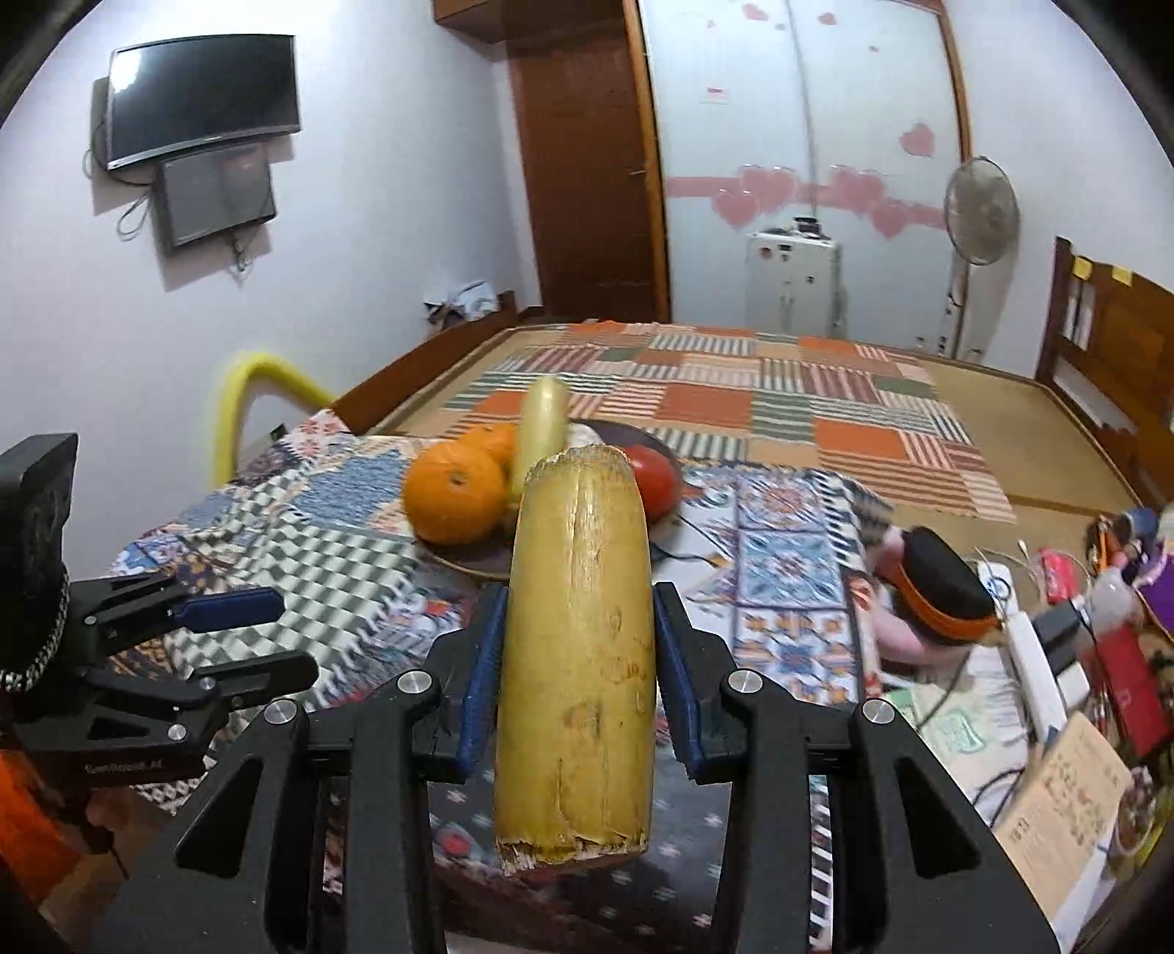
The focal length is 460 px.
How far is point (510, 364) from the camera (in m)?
1.181
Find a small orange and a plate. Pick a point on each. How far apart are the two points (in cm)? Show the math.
Small orange: pixel (454, 488), depth ≈ 26.2 cm
Plate: pixel (486, 558), depth ≈ 27.9 cm
Offset across the image ≈ 4.6 cm
Depth offset = 27.9 − 26.2 = 1.7 cm
Distance = √(offset across the image² + depth offset²) = √(4.6² + 1.7²) = 4.9 cm
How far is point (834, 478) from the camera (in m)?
0.325
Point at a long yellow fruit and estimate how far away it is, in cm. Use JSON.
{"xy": [577, 704], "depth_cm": 8.2}
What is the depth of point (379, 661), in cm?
23.2
